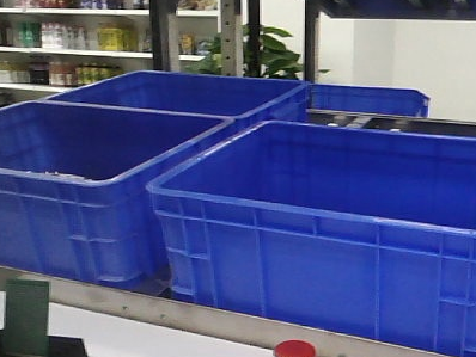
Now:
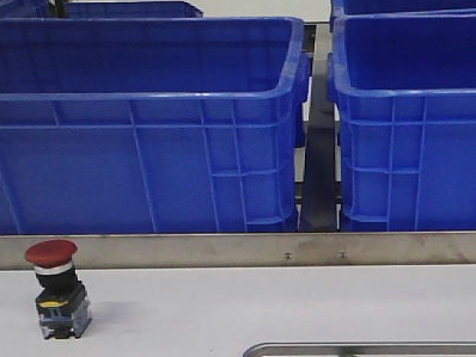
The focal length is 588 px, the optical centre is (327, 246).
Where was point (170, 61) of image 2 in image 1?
[408, 170]
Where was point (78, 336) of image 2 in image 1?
out of view
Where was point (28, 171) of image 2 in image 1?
[281, 267]
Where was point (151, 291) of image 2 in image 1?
out of view
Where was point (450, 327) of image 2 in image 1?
out of view
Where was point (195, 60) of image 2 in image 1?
[432, 172]
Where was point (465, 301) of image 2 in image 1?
out of view
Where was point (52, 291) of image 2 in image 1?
out of view
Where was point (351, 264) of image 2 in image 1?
out of view
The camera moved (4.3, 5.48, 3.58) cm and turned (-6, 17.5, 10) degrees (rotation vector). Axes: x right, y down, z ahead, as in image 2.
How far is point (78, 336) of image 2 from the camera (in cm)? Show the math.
Match in image 1: out of view, so can't triangulate
Depth by eye: about 49.1 cm
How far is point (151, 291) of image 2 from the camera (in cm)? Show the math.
Match in image 1: out of view, so can't triangulate
Depth by eye: about 56.3 cm
